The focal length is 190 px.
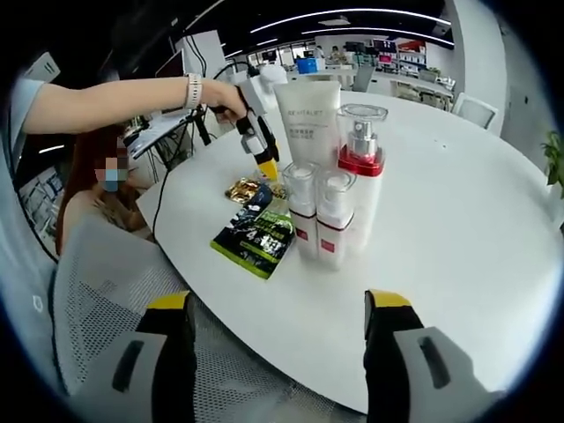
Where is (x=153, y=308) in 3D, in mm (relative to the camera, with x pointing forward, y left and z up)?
(75, 70, -54)

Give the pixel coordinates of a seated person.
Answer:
(97,203)

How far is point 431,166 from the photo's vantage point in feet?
0.964

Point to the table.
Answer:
(458, 229)

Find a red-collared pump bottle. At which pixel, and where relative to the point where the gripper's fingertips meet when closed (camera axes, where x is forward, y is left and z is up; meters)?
[361, 172], offset (0.003, -0.051, 0.085)

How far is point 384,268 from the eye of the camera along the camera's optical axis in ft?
0.613

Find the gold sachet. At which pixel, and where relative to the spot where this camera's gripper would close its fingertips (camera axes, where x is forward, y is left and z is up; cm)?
(241, 189), offset (22.5, 8.5, 9.9)

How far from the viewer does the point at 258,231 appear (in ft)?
0.868

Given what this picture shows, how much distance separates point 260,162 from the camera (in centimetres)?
31.4

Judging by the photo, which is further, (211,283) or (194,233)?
(194,233)

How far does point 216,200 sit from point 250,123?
16.0 centimetres

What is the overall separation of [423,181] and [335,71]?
267.9 cm

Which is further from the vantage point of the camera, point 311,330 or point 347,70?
point 347,70

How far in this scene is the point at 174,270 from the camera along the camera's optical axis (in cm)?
25.6

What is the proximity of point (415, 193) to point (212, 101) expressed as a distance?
0.362m

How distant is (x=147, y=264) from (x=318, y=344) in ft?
0.881

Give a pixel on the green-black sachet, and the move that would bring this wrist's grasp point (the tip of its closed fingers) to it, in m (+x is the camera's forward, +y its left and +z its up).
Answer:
(256, 236), offset (0.131, 0.045, 0.020)

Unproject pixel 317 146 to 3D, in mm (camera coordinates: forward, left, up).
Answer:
(150, -32, 56)

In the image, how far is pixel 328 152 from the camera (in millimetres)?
148

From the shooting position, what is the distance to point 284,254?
0.232 meters

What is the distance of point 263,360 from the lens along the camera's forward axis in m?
0.152

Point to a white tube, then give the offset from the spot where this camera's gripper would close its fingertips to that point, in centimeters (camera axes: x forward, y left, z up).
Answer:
(308, 119), offset (1.1, -1.3, 13.1)
